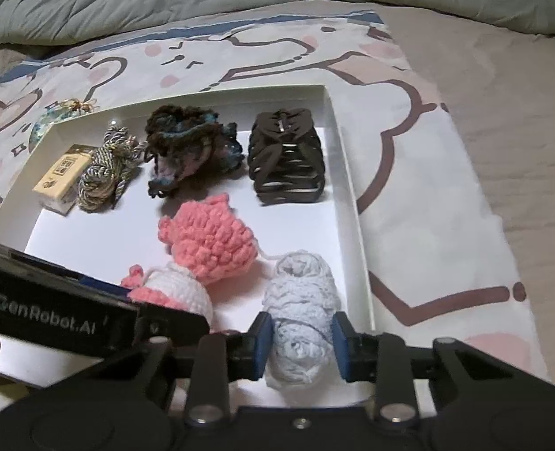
**Question:** At what distance from the camera does the point at (x=321, y=9) appear?
**Answer:** The point at (x=321, y=9) sits about 58.2 cm away.

**Question:** Is the point at (x=479, y=202) nearer to the camera than the point at (x=54, y=234), or the other way round?
**Answer:** The point at (x=479, y=202) is the nearer one.

**Question:** Camera-wise, the point at (x=479, y=335) or the point at (x=350, y=340), which is closer?
**Answer:** It's the point at (x=350, y=340).

**Question:** How far is the point at (x=482, y=100) from where the picture was taken?
**Answer:** It's 37.6 cm away.

**Question:** In this picture, how far from the camera is the point at (x=328, y=183)?
**Answer:** About 27.4 cm.

**Question:** If you stretched a string from the point at (x=479, y=335) straight to the point at (x=350, y=340), how long would it be?
**Answer:** That's roughly 13.1 cm.

